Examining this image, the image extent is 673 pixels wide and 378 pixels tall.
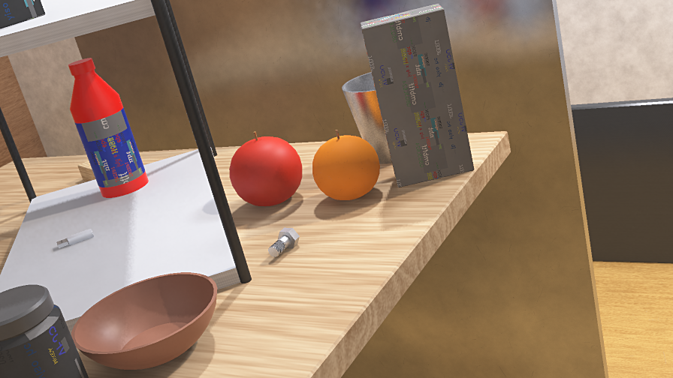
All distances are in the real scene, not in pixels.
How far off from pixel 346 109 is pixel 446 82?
0.508 metres

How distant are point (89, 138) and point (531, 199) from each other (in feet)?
2.173

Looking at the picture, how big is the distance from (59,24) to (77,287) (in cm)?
27.6

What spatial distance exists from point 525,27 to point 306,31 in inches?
14.13

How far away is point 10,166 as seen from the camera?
55.21 inches

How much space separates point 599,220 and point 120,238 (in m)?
1.509

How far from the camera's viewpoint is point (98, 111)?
3.308 ft

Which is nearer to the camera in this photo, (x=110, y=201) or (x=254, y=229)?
(x=254, y=229)

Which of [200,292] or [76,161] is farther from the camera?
[76,161]

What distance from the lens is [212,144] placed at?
1161mm

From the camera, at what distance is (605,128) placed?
1993 mm

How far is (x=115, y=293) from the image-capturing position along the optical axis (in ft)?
2.369

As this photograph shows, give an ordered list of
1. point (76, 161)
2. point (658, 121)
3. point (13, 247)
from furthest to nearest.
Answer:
point (658, 121)
point (76, 161)
point (13, 247)

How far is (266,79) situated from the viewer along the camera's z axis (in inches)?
55.08

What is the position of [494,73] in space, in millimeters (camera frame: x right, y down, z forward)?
(233, -171, 1200)

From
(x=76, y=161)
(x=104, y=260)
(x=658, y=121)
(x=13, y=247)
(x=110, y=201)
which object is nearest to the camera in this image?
(x=104, y=260)

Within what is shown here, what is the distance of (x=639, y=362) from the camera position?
173.9cm

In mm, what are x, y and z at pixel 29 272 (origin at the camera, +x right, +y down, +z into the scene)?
(-330, 90, 877)

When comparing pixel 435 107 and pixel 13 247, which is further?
pixel 13 247

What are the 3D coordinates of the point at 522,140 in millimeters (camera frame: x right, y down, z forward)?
(280, -73, 1226)

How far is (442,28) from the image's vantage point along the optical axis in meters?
0.831

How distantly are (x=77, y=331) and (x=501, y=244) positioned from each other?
2.649 feet

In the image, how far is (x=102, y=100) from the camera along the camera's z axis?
3.313 feet
